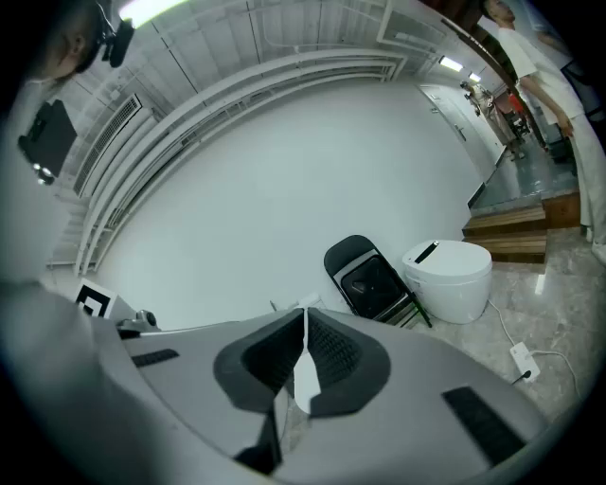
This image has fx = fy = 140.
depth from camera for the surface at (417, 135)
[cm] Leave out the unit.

128

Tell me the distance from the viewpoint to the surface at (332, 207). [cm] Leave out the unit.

123

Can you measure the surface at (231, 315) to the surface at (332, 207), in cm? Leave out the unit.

135

